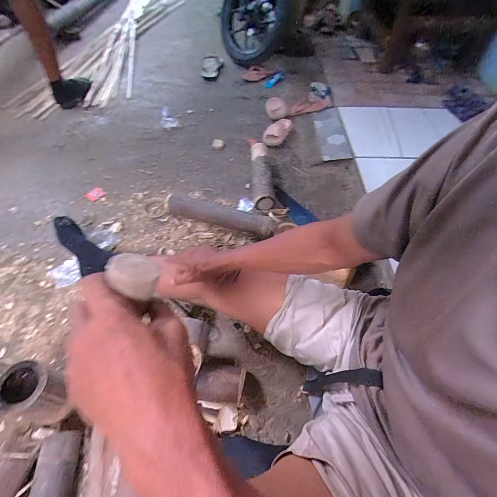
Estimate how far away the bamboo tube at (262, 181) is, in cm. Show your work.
Endpoints: (255, 142), (265, 212)
Actual size ≈ 26.5 cm
Size in the image = √((265 − 255)² + (212 − 142)²) = 71 px
Focal length ≈ 280 px
Depth = focal length × actual size / size in the image = 280 × 26.5 / 71 = 104.5 cm
